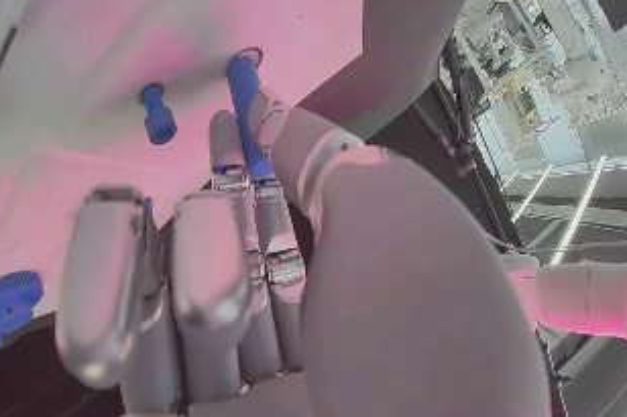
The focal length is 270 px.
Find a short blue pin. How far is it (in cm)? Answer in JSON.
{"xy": [155, 110], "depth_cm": 10.2}
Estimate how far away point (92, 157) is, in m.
0.11
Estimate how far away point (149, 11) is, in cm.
7.8
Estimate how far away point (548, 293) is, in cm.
34.6
